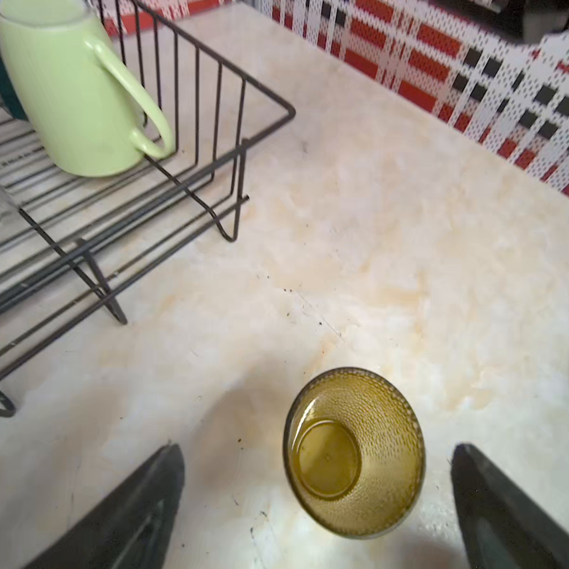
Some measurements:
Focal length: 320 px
Query: What's the image-vertical offset of the light green mug from the gripper's line in the wrist camera?
Result: I'd say 10.7 centimeters up.
Query: Say whether the light green mug is left of the gripper. (yes/no)
Result: Yes.
Query: How much reach is still needed along the approach axis to get level with the light green mug?
Result: Approx. 20.5 centimeters.
